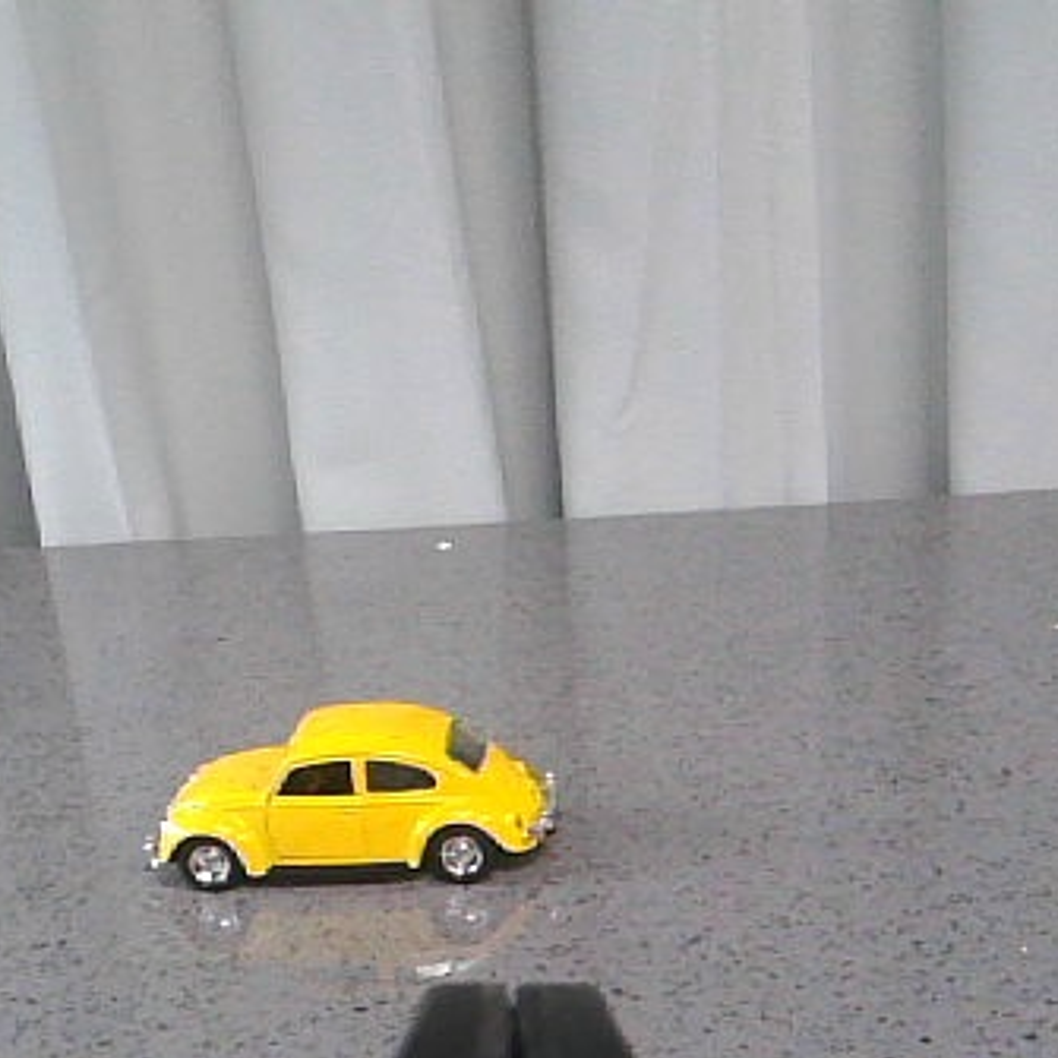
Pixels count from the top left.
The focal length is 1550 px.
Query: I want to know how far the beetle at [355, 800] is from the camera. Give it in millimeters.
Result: 411 millimetres
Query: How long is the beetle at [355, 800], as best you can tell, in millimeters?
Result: 102 millimetres
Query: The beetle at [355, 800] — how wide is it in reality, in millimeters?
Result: 45 millimetres
